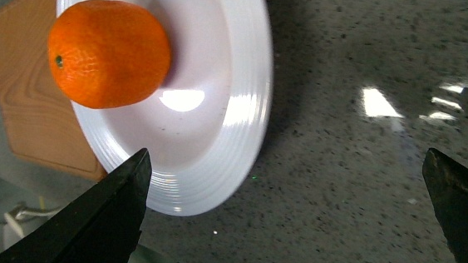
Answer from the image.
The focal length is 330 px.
- Would cropping away the right half of the photo leave the wooden board at <45, 135> in it?
a. yes b. no
- a.
- To tow the wooden board at <45, 135> further from the centre of the photo, which side of it should the rope be tied to, right or left?
a. right b. left
- b.
